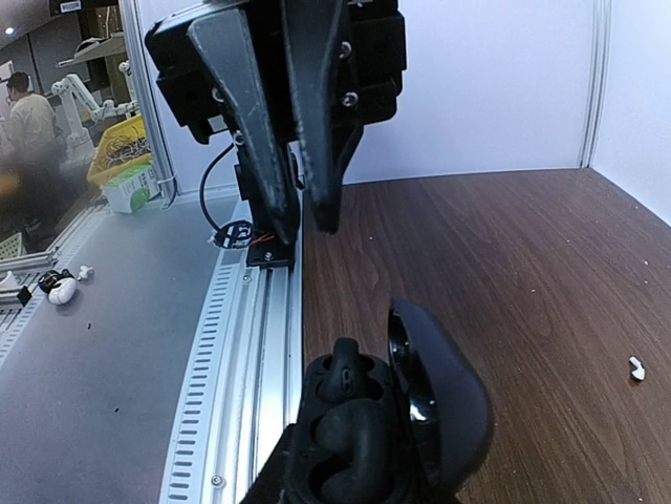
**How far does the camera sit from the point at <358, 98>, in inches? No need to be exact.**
5 in

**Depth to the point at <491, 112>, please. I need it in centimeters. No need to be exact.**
69 cm

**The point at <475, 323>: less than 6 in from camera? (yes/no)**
No

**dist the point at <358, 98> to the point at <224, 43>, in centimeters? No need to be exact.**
6 cm

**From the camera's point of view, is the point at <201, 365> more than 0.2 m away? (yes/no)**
Yes

